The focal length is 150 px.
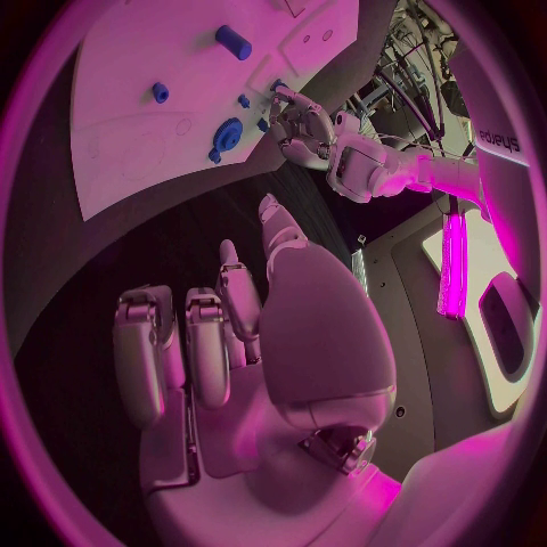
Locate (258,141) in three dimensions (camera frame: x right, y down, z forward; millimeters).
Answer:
(-29, -279, 351)

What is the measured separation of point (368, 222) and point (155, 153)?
3.031m

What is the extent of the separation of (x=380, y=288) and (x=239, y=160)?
2019 millimetres

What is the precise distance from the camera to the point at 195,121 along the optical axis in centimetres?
15.8

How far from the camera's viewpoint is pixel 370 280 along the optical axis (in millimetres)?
1881

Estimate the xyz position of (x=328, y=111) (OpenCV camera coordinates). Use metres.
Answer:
(0.239, -0.521, 0.458)

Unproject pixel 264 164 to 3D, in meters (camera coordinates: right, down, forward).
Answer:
(-0.017, -0.347, 0.557)

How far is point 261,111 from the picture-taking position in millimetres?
243

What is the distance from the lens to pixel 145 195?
7.57 inches

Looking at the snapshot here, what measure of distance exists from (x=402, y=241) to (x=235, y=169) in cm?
262.9

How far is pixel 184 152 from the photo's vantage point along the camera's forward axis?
19.0 cm

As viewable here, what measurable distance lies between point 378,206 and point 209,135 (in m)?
2.973

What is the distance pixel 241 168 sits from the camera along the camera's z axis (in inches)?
16.79

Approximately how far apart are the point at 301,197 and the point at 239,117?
190.8 cm

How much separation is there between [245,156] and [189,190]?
174mm

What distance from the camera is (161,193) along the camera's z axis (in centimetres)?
22.5

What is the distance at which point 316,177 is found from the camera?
2.425m

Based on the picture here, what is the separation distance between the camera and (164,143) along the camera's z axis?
14.6cm
